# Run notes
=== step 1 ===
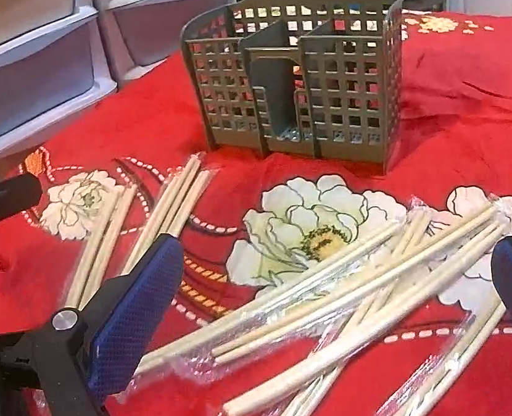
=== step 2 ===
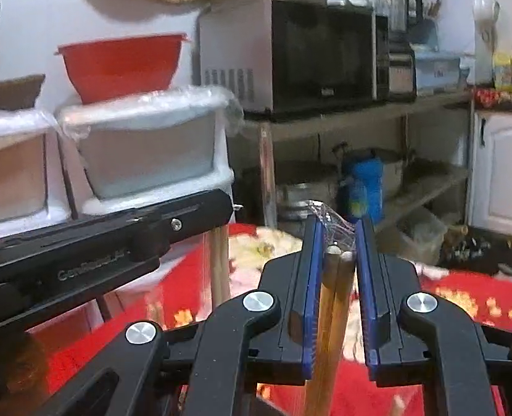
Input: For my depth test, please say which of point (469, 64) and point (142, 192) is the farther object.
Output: Point (469, 64) is farther.
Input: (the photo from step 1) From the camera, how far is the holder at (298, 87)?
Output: I'd say 29.5 cm.
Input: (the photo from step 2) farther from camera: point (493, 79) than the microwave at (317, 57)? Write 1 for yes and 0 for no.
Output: 1
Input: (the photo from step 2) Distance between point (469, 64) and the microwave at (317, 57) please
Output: The distance is about 110.2 cm.
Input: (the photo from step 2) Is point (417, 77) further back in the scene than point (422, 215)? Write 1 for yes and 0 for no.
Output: 0
